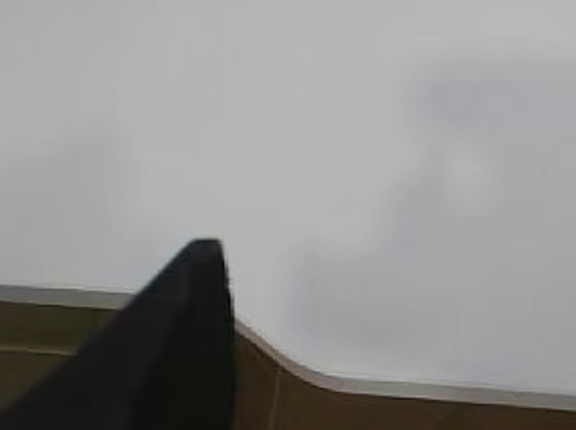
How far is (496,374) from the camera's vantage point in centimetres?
34.3

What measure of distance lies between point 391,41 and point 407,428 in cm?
74.7

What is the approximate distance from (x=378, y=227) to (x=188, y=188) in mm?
75

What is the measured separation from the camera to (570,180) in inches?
14.64

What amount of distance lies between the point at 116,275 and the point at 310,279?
0.231 feet

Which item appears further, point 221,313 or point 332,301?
point 332,301

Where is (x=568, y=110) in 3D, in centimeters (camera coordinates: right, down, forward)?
(11.2, -4.1, 38.6)

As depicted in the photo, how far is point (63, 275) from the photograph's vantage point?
38.0 cm

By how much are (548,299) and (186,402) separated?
269mm

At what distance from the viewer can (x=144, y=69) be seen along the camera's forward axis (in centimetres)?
41.9

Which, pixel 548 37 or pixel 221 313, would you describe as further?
pixel 548 37

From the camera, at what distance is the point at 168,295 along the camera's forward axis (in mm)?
105

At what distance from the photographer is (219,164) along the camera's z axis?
1.292 ft

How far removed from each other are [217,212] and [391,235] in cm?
6.7

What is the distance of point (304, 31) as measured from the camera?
419mm

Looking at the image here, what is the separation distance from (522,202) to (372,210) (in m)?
0.057

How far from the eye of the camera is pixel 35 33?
0.434 m

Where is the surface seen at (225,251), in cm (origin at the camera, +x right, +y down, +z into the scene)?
(-2.3, 1.3, 37.6)

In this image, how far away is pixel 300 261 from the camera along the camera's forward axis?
1.216 ft

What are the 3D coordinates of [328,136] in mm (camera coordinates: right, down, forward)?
(16, -31, 394)
